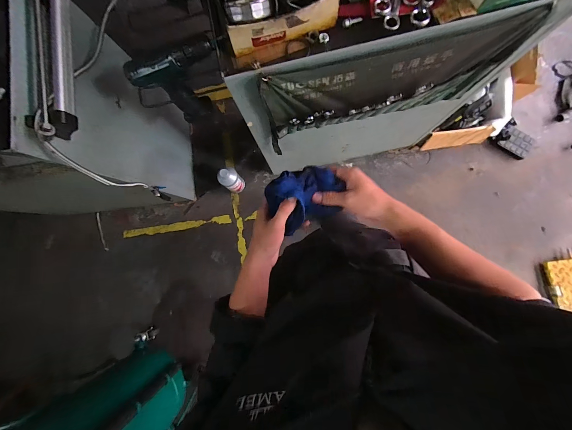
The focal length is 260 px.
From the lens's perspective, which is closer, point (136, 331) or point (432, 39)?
point (432, 39)

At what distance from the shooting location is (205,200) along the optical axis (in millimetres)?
1509

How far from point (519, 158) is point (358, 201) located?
58.26 inches

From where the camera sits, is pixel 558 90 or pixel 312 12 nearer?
pixel 312 12

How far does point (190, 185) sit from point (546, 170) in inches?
72.57

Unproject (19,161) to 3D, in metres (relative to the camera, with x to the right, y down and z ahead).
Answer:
(-0.588, -0.117, 0.577)

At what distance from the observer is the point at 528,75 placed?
1235 mm

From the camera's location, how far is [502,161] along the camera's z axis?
1388mm

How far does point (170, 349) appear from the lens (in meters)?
1.402

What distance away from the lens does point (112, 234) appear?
153.5 cm

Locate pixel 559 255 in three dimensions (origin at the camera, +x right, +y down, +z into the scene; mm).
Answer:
(1393, 204, 1329)

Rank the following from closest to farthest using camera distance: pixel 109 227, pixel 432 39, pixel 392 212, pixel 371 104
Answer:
1. pixel 392 212
2. pixel 432 39
3. pixel 371 104
4. pixel 109 227

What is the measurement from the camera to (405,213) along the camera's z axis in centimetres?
40.1

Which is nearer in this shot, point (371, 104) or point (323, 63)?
point (323, 63)

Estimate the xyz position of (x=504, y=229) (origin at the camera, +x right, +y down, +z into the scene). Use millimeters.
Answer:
(1170, 75, 1397)

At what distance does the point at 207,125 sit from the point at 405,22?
1.143 m

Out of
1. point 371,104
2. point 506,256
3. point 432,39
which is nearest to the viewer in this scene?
point 432,39

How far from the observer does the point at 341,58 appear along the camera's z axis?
51.2 cm

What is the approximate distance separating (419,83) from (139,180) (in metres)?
0.915

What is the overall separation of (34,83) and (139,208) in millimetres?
1048

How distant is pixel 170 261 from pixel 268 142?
41.47 inches

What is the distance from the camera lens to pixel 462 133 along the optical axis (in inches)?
48.40

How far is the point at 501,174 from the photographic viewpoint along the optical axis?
1394 millimetres
